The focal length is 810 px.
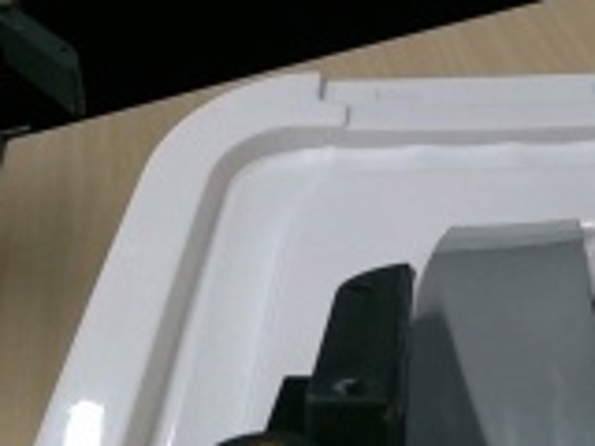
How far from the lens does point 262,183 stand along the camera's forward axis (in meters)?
0.194

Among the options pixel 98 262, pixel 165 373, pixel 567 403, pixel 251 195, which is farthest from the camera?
pixel 98 262

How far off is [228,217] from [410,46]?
339 millimetres

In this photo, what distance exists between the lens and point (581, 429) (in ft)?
0.263

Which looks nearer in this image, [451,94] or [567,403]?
[567,403]

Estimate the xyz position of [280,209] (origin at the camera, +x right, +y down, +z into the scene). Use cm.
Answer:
(-0.3, -0.3, 19.0)

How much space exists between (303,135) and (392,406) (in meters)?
0.128

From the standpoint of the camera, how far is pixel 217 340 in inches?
6.64

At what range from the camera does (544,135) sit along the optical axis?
0.185 meters

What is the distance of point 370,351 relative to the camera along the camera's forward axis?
0.083m

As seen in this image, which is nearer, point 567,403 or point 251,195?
point 567,403

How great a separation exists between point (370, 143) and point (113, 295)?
0.068m

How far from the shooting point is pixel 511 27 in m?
0.492

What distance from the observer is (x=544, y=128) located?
184 millimetres

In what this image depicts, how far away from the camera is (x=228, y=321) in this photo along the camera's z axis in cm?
17.2

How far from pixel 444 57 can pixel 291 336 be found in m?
0.347

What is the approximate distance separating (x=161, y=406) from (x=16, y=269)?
0.298 meters

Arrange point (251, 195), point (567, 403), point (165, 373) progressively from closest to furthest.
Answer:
point (567, 403) → point (165, 373) → point (251, 195)

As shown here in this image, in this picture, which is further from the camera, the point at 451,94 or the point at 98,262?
the point at 98,262

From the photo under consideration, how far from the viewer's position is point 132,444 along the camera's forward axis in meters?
0.137

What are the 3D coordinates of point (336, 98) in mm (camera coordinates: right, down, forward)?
(10, -30, 201)

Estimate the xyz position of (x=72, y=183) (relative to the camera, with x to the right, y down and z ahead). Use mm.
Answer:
(-121, -21, 470)
